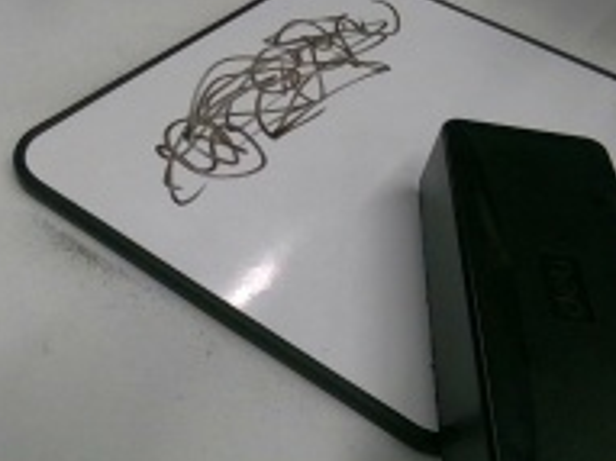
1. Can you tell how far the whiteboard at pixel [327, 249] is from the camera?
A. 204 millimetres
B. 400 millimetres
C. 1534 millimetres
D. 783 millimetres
A.
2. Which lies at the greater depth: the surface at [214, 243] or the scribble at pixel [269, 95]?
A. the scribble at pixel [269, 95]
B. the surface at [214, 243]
A.
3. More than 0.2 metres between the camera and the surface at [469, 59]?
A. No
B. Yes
B.
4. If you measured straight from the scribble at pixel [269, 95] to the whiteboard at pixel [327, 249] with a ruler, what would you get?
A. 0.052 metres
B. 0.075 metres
B.
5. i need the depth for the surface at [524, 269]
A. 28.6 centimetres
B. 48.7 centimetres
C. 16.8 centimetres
C.
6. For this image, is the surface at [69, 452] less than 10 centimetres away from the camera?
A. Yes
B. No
B.
